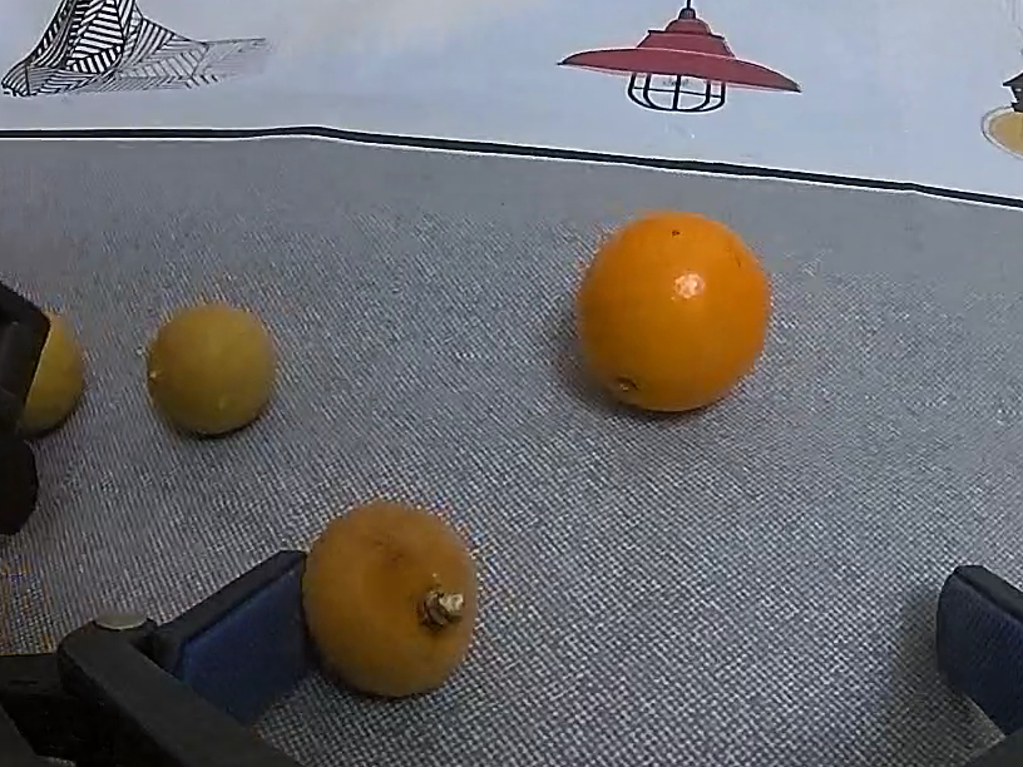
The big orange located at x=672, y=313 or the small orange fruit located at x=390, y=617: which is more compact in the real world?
the small orange fruit
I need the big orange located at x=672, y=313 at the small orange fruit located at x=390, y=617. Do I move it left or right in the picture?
left
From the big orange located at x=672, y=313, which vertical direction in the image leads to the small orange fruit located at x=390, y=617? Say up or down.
down
